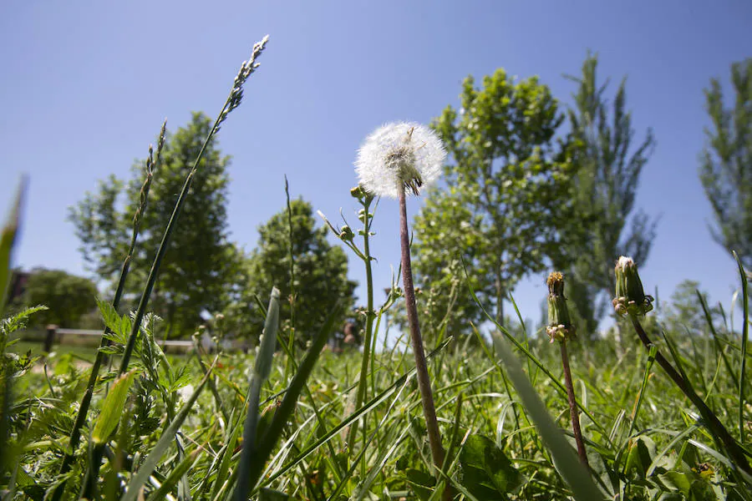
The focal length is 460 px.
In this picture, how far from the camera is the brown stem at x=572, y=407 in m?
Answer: about 0.206 meters
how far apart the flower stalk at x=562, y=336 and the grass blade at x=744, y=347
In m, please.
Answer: about 0.074 meters
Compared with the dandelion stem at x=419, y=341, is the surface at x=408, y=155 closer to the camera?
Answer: no
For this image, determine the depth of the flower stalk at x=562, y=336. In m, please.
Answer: about 0.212 meters
